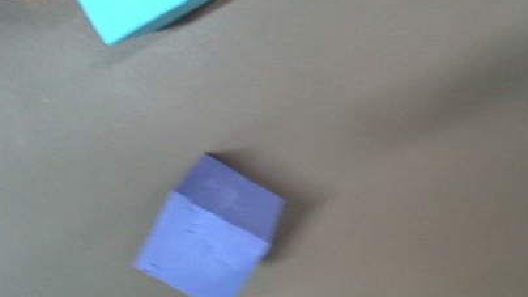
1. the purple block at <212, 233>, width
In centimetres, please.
6.3cm
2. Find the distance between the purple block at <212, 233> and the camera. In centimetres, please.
29.1cm
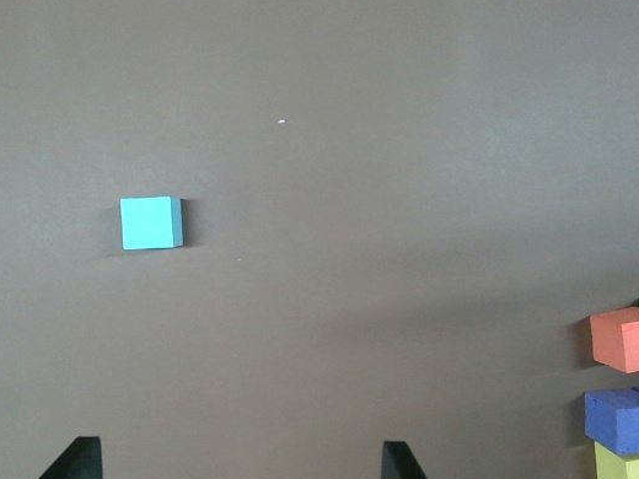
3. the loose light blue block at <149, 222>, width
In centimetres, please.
7.1cm
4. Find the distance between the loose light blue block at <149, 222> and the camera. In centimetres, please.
55.0cm
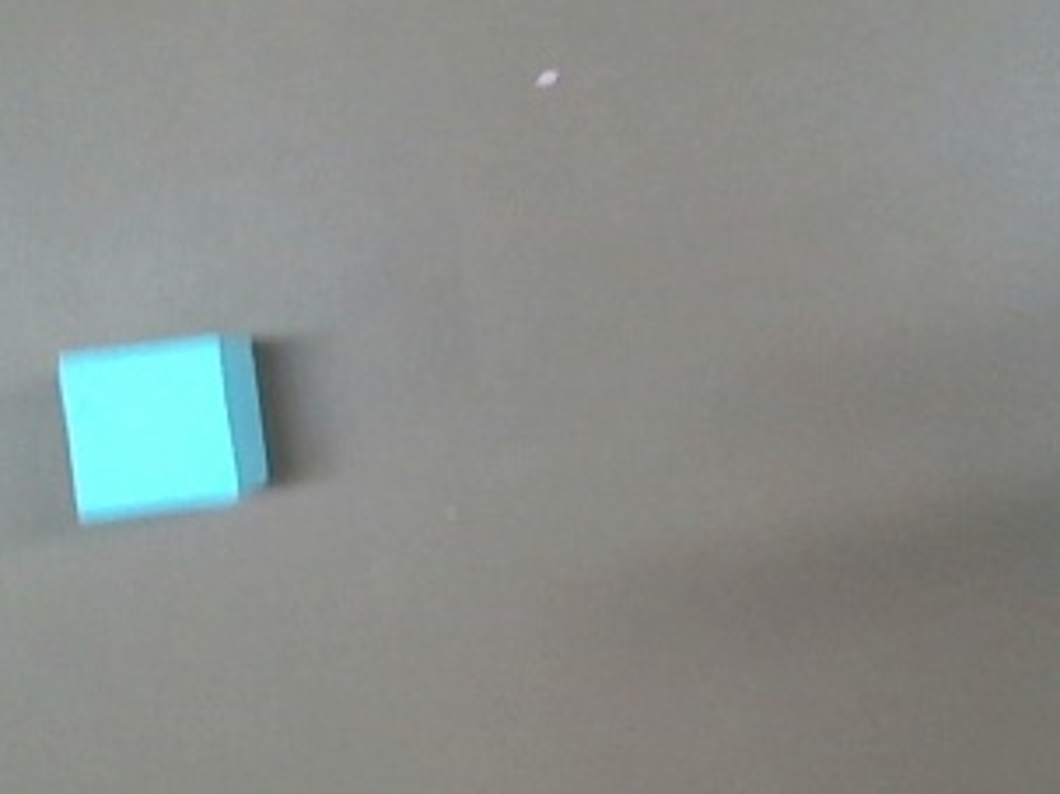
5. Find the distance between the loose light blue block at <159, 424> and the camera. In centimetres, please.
49.1cm
